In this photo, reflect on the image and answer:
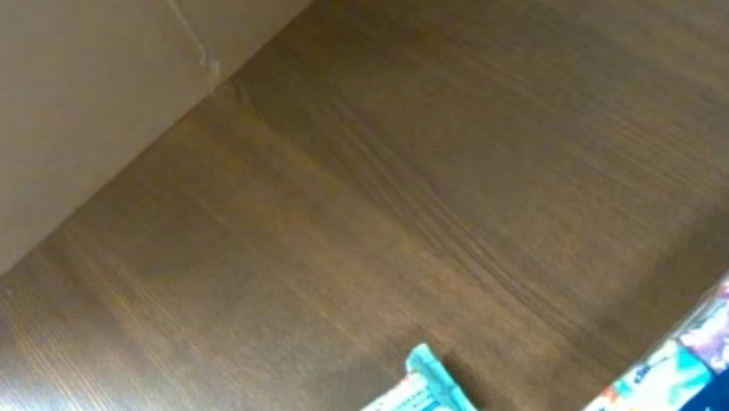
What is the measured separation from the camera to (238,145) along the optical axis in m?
0.646

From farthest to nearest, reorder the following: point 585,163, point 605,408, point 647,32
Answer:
point 647,32
point 585,163
point 605,408

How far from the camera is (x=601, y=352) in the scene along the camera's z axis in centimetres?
46.2

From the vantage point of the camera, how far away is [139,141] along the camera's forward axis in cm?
66.2

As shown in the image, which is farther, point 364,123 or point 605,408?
point 364,123

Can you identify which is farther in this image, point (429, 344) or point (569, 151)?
point (569, 151)

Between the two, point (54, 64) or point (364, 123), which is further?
point (364, 123)

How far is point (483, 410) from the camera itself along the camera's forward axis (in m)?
0.466

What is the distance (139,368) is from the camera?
556mm

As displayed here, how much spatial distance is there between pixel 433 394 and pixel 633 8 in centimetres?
43.0

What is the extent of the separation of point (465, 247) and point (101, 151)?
0.352m

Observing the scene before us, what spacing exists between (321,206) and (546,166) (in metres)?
0.203

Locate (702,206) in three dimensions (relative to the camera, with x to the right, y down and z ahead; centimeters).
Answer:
(27.9, 0.0, 49.6)

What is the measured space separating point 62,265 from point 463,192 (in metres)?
0.372

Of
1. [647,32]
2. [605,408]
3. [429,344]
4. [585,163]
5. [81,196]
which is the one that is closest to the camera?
[605,408]

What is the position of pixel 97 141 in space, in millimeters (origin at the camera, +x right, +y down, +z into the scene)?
(-240, -58, 629)

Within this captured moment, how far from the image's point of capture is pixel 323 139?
62.5 cm

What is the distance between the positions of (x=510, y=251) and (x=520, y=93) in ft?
0.537

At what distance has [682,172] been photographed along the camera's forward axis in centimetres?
51.5

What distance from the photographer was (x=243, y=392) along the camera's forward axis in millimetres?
522

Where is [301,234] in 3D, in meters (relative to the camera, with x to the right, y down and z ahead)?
(-0.053, 0.026, 0.580)

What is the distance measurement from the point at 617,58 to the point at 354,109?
10.09 inches

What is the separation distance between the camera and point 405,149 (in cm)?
59.6
